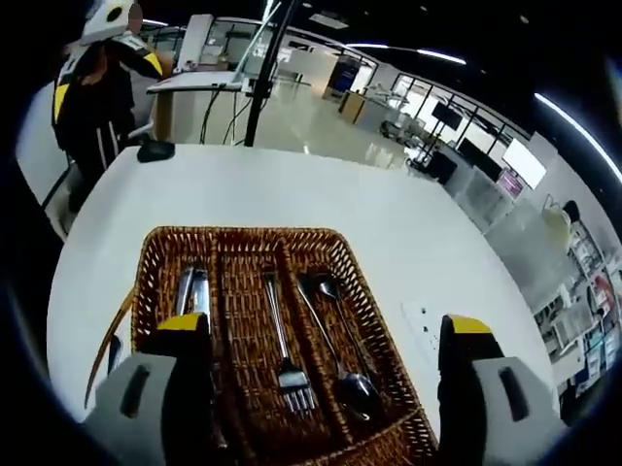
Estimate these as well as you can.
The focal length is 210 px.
<question>camera to the surface at (321, 92) distance pls
(A) 573 cm (B) 370 cm</question>
<answer>(A) 573 cm</answer>
<question>How far into the scene is the surface at (413, 172), counting from the camera?
(A) 365 cm (B) 623 cm (C) 1062 cm</question>
<answer>(A) 365 cm</answer>
<question>How long would a straight line from the surface at (321, 92) to the surface at (315, 87) be?
(A) 13 cm (B) 26 cm</question>
<answer>(B) 26 cm</answer>
<question>Is the surface at (456, 92) located more distant from the camera compared to the surface at (417, 219)?
(A) Yes (B) No</question>
<answer>(A) Yes</answer>
<question>How far from the surface at (284, 325) is the surface at (417, 219)?
(A) 120 cm (B) 72 cm (C) 43 cm</question>
<answer>(C) 43 cm</answer>
<question>which one is more distant the surface at (427, 97) or the surface at (284, 325)
(A) the surface at (284, 325) (B) the surface at (427, 97)</question>
<answer>(B) the surface at (427, 97)</answer>
<question>What distance is the surface at (315, 87) from the camera at?
(A) 283 cm (B) 143 cm (C) 559 cm</question>
<answer>(C) 559 cm</answer>
